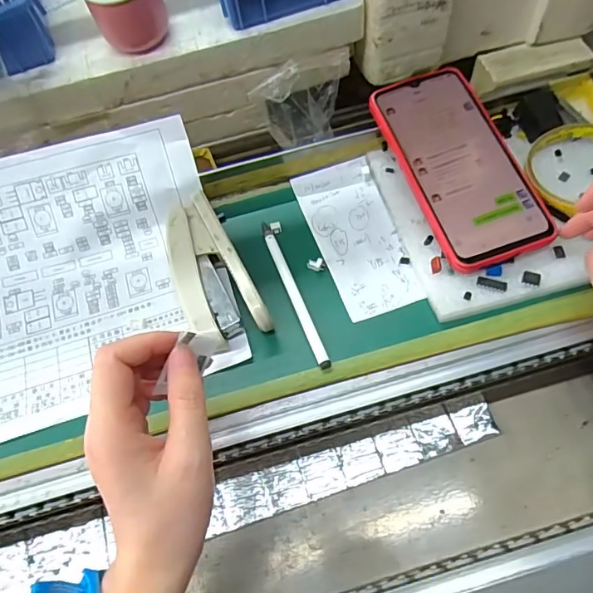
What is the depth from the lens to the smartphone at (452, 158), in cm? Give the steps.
Edges: (416, 76), (509, 260)
Real span across the line of sight ≈ 15.1 cm
Span in the image = √((509 − 416)² + (260 − 76)²) = 206 px
Focal length ≈ 490 px
Distance from the camera = focal length × real span ÷ span in the image = 490 × 15.1 ÷ 206 = 35.9 cm
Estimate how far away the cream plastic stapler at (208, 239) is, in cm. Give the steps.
Edges: (197, 192), (271, 332)
Real span across the line of sight ≈ 11.2 cm
Span in the image = √((271 − 197)² + (332 − 192)²) = 158 px
Distance from the camera = focal length × real span ÷ span in the image = 490 × 11.2 ÷ 158 = 34.7 cm
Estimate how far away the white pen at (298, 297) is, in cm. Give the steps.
Edges: (263, 223), (327, 369)
Real span across the line of sight ≈ 11.4 cm
Span in the image = √((327 − 263)² + (369 − 223)²) = 159 px
Distance from the camera = focal length × real span ÷ span in the image = 490 × 11.4 ÷ 159 = 35.1 cm
